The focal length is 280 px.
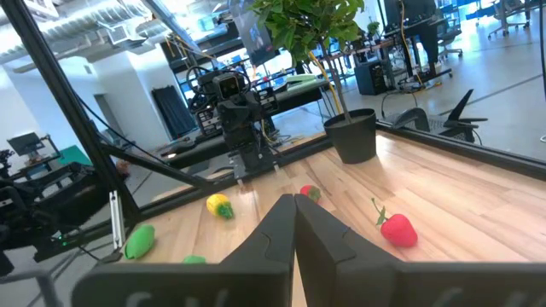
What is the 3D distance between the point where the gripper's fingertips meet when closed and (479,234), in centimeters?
33.2

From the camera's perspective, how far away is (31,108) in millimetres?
3987

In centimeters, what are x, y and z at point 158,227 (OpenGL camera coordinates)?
(-27.6, -17.7, -67.7)

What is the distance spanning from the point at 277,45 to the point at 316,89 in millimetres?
540

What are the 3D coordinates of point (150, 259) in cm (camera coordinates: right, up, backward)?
(-23.5, -20.5, -54.0)

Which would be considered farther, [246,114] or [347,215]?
[246,114]

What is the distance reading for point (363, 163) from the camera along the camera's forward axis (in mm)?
617

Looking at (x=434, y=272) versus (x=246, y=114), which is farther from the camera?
(x=246, y=114)

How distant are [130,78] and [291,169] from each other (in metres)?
5.60

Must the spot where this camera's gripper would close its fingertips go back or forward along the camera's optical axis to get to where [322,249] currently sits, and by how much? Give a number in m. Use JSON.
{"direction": "back", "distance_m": 0.041}

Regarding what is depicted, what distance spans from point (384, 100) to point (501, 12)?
10.120 ft

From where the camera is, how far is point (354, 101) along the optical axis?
5.02 meters

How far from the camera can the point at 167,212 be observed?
0.75m

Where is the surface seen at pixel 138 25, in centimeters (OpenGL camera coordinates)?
(-234.7, 231.5, -488.4)

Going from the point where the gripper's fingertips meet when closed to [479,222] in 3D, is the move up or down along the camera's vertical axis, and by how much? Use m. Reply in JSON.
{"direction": "down", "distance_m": 0.066}

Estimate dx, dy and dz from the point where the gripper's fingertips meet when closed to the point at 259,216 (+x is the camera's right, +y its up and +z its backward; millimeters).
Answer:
(-32, -104, -447)

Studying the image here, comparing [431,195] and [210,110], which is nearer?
[431,195]

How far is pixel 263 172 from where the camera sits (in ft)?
2.51

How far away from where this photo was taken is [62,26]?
3.99 m

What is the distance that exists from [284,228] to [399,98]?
15.063 ft

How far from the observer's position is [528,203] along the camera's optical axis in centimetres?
34.6

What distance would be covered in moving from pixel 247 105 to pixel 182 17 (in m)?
5.55

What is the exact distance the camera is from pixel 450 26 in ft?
16.35

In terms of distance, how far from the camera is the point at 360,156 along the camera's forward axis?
24.19 inches

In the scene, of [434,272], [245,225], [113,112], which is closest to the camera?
[434,272]

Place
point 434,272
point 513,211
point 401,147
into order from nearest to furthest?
point 434,272
point 513,211
point 401,147

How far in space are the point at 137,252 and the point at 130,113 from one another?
560.6 cm
